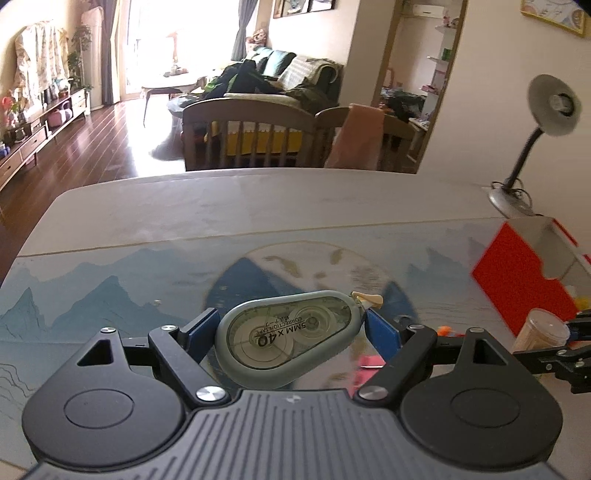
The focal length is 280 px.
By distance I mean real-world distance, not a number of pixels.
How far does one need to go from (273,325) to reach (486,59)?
121.9 cm

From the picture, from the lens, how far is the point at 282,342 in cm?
12.7

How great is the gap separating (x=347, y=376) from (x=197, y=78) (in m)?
3.537

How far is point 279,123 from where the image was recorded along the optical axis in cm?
84.6

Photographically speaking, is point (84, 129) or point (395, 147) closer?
point (395, 147)

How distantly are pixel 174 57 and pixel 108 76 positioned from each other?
109.3 centimetres

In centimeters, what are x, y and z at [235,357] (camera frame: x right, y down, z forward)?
(-2.6, 5.1, 11.8)

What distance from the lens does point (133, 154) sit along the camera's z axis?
207.7 cm

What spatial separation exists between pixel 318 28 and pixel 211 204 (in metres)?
2.420

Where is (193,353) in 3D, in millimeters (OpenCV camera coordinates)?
(-40, 43, 101)

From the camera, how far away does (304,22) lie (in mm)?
2142

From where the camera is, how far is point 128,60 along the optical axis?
9.790ft

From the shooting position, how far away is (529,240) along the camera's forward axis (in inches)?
10.99

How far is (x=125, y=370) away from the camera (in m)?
0.062

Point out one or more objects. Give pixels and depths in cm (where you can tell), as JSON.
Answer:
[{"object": "desk lamp", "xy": [551, 110]}, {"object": "grey correction tape dispenser", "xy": [287, 334], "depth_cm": 13.0}]

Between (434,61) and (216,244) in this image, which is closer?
(216,244)

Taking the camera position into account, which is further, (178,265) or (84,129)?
(84,129)

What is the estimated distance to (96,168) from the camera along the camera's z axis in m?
1.855
